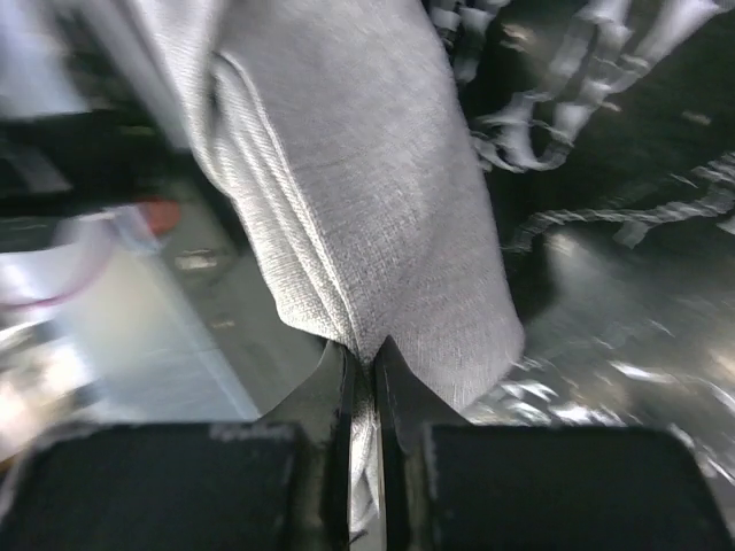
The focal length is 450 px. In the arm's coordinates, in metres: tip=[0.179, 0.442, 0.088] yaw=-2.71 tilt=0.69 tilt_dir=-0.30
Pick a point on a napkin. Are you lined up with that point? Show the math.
Napkin: pixel (368, 172)
Going straight down, the gripper lands at: (457, 260)
Gap right in the picture: about -0.001 m
Gap up in the picture: about 0.053 m
Picture right, in the arm's axes = (cos(yaw), sin(yaw)) = (cos(-2.71), sin(-2.71)) = (-0.908, -0.418)
Picture up, in the arm's axes = (-sin(yaw), cos(yaw)) = (0.418, -0.908)
Move = gap right * picture right + gap up * picture up = -0.001 * (-0.908, -0.418) + 0.053 * (0.418, -0.908) = (0.023, -0.048) m
New position = tip + move = (0.179, 0.442) + (0.023, -0.048) = (0.202, 0.394) m
Length of the move = sqrt(0.023^2 + (-0.048)^2) = 0.053 m
Lined up (within 0.02 m)? 0.053 >= 0.02, so no
